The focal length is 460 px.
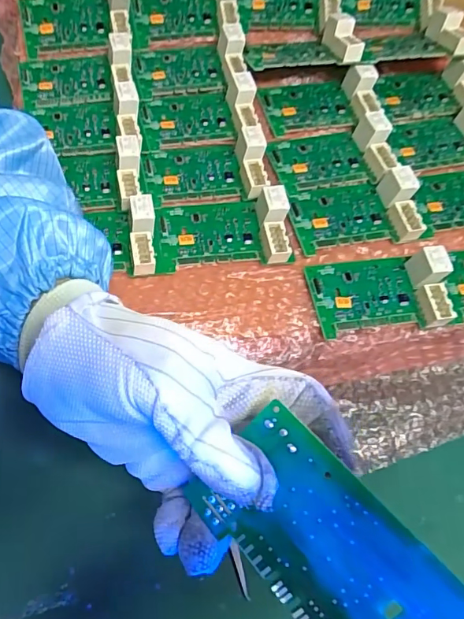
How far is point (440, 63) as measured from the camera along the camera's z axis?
49.5 centimetres

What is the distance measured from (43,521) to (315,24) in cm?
49.2

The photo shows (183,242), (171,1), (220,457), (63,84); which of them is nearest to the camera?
(220,457)

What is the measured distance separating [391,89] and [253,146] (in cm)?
17.5

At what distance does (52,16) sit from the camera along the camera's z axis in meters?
0.421

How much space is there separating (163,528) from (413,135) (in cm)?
40.2

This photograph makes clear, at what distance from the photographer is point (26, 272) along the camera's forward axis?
0.216 m

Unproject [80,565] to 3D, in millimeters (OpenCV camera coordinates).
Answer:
(-95, 162, 257)

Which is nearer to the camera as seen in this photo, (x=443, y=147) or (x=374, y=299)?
(x=374, y=299)

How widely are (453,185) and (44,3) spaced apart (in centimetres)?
38.6

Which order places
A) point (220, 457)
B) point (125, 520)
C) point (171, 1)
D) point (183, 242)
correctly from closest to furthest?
1. point (220, 457)
2. point (125, 520)
3. point (183, 242)
4. point (171, 1)

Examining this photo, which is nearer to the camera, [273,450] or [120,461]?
[273,450]

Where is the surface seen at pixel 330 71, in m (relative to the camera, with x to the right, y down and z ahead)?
(0.075, -0.200, 0.458)

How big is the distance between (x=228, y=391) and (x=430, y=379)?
0.742 feet

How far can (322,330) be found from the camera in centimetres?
34.9

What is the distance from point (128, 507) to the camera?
27.6cm

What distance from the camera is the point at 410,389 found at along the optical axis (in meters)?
0.366

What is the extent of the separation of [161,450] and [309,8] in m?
0.450

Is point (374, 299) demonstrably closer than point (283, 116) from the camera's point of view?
Yes

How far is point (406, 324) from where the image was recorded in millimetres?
368

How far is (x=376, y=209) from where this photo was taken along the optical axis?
1.336ft

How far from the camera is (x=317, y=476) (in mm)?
178

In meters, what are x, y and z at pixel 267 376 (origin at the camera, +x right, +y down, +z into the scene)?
(0.013, 0.033, 0.209)
